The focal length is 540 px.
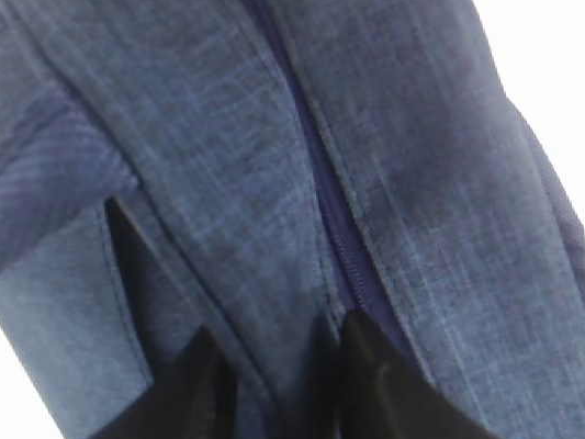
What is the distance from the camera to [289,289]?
0.096 m

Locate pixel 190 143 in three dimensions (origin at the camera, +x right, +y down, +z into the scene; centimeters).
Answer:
(-1.7, -1.3, 8.9)

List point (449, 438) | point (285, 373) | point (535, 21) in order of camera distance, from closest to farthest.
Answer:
point (449, 438) → point (285, 373) → point (535, 21)

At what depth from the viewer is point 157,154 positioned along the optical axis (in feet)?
0.282

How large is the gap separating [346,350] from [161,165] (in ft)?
0.164

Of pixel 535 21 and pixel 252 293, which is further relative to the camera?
pixel 535 21

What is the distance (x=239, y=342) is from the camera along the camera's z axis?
0.091 meters

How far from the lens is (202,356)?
9.5cm

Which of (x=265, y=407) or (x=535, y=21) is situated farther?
(x=535, y=21)

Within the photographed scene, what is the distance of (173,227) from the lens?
3.41 inches

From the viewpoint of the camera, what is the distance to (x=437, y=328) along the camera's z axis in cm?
12.7

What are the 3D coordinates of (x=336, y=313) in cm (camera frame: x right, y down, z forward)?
(0.9, 1.9, 10.9)

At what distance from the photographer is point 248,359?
0.091 metres

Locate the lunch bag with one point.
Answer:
(257, 160)

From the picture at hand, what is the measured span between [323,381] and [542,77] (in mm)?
310

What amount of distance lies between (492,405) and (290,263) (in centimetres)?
7.2

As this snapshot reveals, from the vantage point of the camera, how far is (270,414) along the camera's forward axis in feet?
0.308
